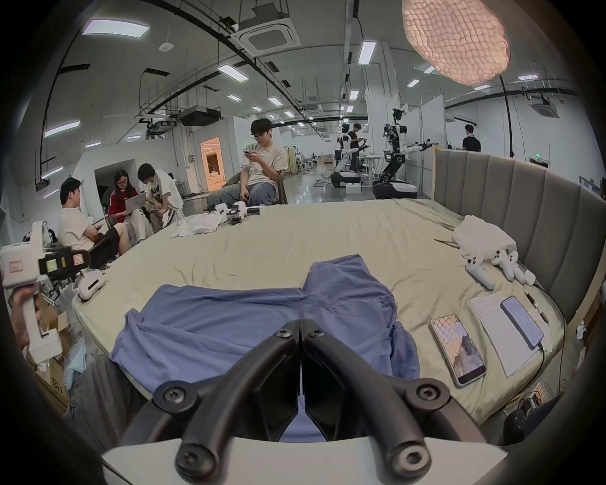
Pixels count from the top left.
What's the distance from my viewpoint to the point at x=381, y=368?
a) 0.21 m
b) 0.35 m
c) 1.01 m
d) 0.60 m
a
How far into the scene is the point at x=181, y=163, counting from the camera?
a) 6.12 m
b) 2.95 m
a
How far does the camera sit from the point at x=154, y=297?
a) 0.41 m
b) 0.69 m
a
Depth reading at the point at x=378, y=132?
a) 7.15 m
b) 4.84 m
b
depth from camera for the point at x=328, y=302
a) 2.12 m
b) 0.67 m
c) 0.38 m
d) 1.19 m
c
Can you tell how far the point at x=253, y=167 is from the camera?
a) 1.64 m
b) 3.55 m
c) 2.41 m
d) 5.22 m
a
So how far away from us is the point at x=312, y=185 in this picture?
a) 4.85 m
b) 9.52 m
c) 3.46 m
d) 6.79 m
a
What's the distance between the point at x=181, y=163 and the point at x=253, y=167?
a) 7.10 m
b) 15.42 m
a
